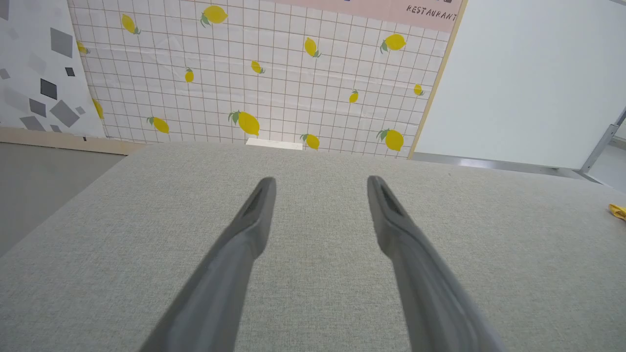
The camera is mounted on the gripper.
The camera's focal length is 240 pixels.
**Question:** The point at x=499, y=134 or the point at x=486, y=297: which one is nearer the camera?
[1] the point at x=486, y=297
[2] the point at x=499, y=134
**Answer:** [1]

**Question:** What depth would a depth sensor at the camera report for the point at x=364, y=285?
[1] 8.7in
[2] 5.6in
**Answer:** [1]

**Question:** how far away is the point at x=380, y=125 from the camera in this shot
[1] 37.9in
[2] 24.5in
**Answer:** [1]

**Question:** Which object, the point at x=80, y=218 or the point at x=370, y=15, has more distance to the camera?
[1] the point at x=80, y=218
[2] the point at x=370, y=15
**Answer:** [2]

